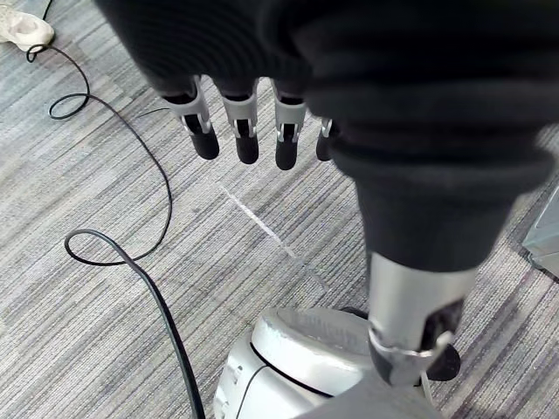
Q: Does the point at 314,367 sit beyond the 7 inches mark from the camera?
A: No
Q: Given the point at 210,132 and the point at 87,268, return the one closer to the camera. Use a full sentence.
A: Between the point at 210,132 and the point at 87,268, the one closer to the camera is the point at 210,132.
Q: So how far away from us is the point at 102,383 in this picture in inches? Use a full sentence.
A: The estimated depth of the point at 102,383 from the camera is 17.2 inches.
